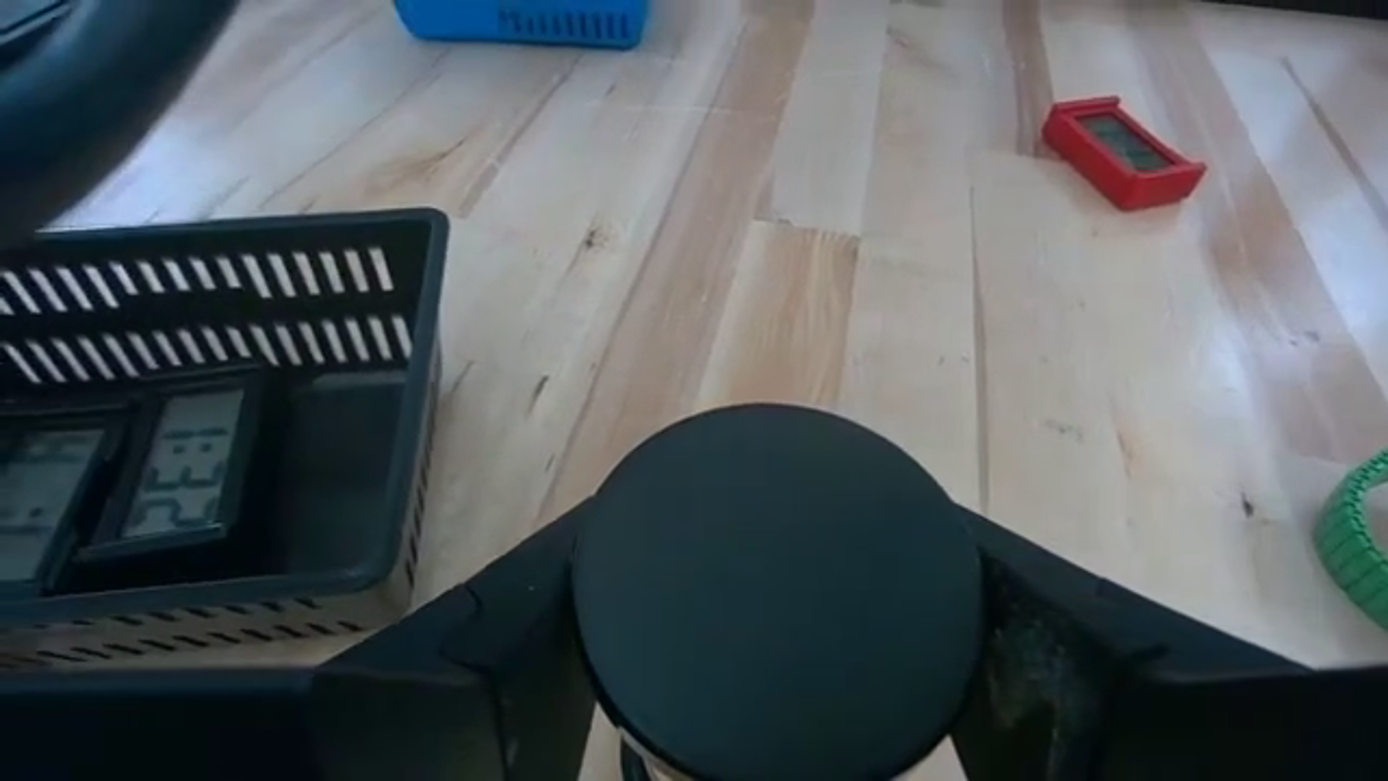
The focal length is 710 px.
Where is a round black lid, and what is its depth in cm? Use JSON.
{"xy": [777, 578], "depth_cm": 7.5}
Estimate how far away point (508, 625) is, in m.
0.07
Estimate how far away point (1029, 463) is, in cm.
21.1
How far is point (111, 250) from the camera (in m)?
0.19
